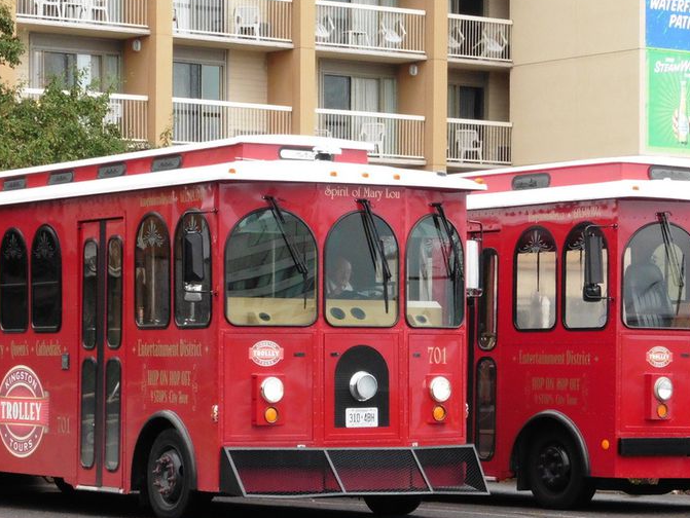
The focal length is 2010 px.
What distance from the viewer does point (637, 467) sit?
18577 mm

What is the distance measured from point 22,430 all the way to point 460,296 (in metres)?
4.49

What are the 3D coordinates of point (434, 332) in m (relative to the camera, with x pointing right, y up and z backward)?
(0.77, -0.64, -17.39)

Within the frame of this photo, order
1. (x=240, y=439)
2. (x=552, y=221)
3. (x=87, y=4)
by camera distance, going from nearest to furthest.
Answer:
(x=240, y=439), (x=552, y=221), (x=87, y=4)

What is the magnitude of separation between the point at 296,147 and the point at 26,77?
94.1 ft

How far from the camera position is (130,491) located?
687 inches

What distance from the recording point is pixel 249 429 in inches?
648

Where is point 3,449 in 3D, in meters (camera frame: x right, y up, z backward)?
(-3.29, -1.84, -19.31)

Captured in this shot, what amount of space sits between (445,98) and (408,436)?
34.2 m

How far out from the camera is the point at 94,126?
38.1 metres

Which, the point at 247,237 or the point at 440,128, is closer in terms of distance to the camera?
the point at 247,237

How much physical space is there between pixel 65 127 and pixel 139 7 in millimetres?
9458

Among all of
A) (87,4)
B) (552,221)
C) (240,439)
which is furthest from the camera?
(87,4)

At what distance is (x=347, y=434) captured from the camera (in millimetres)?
16805

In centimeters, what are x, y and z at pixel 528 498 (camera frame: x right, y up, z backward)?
(194, -254, -2128)

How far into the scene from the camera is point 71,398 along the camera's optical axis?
60.1 feet

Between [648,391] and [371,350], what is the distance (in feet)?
10.4

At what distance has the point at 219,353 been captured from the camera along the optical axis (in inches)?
647

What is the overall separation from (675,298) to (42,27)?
27782 millimetres

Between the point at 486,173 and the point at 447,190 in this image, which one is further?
the point at 486,173

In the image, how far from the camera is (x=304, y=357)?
16720mm

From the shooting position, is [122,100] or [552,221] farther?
[122,100]

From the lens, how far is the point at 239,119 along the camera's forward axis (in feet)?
156
